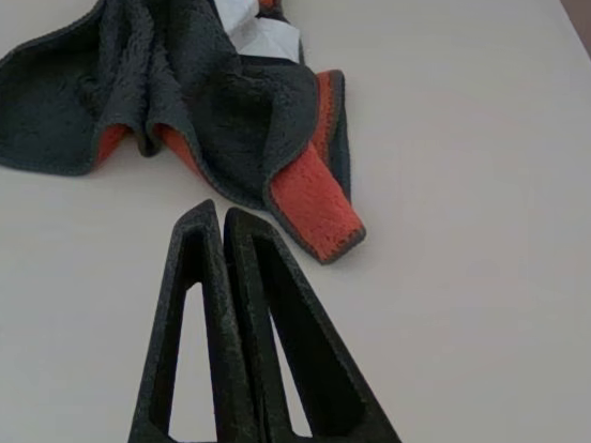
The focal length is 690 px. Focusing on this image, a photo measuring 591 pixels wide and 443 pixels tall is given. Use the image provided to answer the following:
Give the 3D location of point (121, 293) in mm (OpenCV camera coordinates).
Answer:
(-73, 30, 280)

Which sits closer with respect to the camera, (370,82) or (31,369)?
(31,369)

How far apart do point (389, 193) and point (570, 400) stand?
0.366 ft

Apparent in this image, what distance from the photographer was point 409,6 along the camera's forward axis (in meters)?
0.392

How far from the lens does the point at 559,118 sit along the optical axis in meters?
0.358

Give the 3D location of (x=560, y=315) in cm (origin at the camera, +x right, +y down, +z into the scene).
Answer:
(10.6, 3.9, 30.1)

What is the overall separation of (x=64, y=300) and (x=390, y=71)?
0.200 m

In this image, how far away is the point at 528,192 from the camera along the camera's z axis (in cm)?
33.3

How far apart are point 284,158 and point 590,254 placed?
0.452 feet

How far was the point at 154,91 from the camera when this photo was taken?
12.00 inches

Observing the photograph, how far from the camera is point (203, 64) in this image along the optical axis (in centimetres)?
31.7

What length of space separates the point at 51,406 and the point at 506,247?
20.2 centimetres

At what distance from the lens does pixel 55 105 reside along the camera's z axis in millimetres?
319

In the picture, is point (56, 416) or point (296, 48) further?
point (296, 48)

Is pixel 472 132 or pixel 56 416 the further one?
pixel 472 132

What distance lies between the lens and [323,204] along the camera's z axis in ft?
0.966

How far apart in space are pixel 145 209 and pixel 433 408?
145 mm

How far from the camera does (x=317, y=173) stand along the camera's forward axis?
30.1cm

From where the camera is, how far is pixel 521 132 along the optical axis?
1.152 feet

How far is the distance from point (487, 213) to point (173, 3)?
0.173 m

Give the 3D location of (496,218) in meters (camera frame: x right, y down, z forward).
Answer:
(0.086, -0.001, 0.323)
